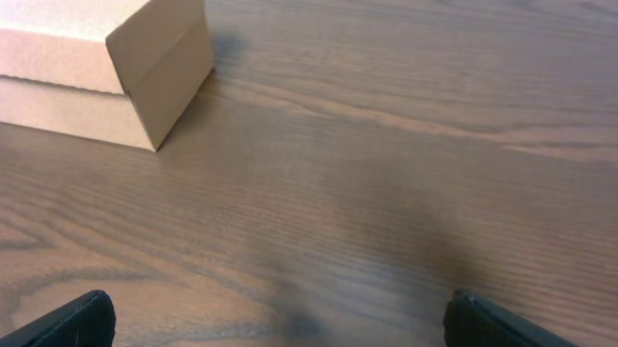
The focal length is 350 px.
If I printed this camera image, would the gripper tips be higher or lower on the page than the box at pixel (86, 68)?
lower
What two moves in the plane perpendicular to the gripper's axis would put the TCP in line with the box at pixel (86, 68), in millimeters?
127 to the left, 50 up
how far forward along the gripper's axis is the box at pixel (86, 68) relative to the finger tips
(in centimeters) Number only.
17.2
